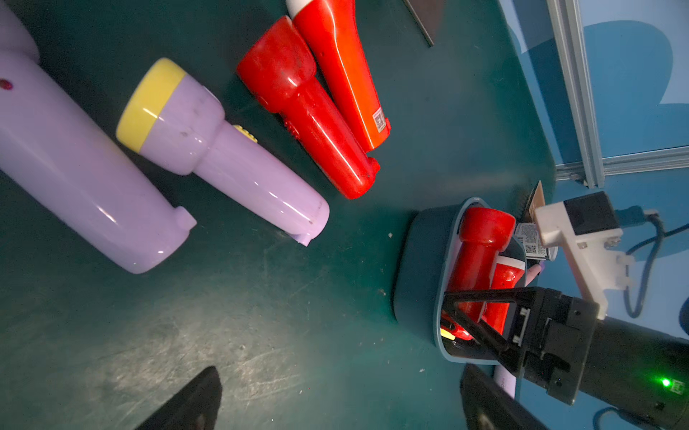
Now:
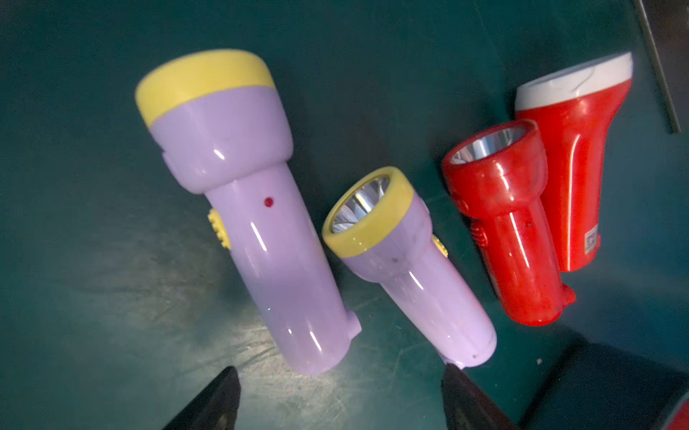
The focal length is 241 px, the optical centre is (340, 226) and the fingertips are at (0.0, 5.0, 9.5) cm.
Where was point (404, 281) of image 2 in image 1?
[212, 161]
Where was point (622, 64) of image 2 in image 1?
out of view
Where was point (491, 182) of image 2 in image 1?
[265, 67]
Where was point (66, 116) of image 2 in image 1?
out of view
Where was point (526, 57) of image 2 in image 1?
out of view
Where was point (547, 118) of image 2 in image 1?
[307, 20]
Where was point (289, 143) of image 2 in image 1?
[26, 38]
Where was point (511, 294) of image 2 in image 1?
[336, 175]
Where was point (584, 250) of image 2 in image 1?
[377, 129]
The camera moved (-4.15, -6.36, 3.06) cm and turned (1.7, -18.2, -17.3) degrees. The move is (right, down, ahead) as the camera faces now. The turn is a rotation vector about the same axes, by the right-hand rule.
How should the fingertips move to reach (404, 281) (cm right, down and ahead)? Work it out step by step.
Match in image 1: (212, 161)
Lens distortion: small
Corrected for the turn = (212, 161) rotated by (-1.7, 18.2, 17.3) degrees = (319, 153)
Disparity in y = 153 - 281 = -128 px
Pixels from centre = 153 - 226 = -73 px
Depth = (focal length * move down - pixels from centre * move ahead) / disparity = (241 * (-6.36) - (-73) * 3.06) / (-128) = (-1532.76 - (-223.38)) / (-128) = -1309.38 / (-128) = 10.2 cm
Right of the camera = (x - centre x) * depth / focal length = (404 - 340) * 10.2 / 241 = 2.7 cm
Down from the camera = (y - centre y) * depth / focal length = (281 - 226) * 10.2 / 241 = 2.3 cm
From the fingertips = (right, down, depth) - fingertips = (2.7, 2.3, 10.2) - (0.0, 5.0, 9.5) = (2.7, -2.7, 0.7) cm
Between the fingers? no
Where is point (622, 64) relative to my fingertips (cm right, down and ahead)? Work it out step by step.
Match in image 1: out of view, so can't triangulate
Estimated depth: about 11.2 cm
Right of the camera: about 13.1 cm
Down from the camera: about -7.1 cm
From the fingertips = (right, down, depth) - fingertips = (13.1, -7.1, 11.2) - (0.0, 5.0, 9.5) = (13.1, -12.1, 1.7) cm
Between the fingers? no
